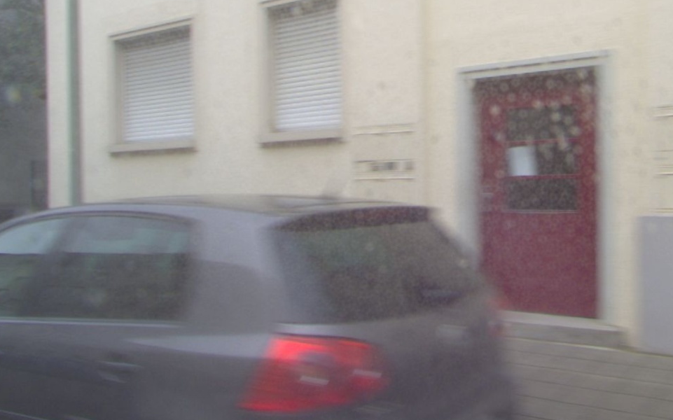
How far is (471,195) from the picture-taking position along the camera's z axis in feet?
21.3

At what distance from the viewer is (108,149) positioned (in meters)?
9.87

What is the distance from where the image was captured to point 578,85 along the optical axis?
583 cm

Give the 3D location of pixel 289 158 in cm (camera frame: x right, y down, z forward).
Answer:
(-50, -55, 776)

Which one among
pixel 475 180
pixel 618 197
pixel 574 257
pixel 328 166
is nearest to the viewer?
pixel 618 197

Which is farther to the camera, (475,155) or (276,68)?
(276,68)

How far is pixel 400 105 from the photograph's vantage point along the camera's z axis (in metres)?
6.77

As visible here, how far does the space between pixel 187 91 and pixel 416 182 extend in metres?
3.85

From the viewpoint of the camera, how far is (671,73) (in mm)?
5032

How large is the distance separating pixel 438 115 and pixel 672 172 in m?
2.33

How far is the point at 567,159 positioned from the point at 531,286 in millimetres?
3593

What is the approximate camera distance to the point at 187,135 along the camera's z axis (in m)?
9.18

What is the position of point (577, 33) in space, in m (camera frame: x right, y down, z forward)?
(2.07, -1.46, 5.67)

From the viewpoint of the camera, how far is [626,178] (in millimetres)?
5421

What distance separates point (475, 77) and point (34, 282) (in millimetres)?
4362

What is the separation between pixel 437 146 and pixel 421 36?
104 cm

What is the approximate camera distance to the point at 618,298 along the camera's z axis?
216 inches

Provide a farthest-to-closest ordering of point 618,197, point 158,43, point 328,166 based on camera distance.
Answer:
point 158,43 → point 328,166 → point 618,197

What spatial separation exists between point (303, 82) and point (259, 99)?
1.89ft

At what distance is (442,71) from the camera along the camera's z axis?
21.6 feet

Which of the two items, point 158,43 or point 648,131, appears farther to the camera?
point 158,43

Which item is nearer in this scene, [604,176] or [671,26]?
[671,26]

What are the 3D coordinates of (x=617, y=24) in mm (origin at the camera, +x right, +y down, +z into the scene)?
(2323, -1481, 5407)
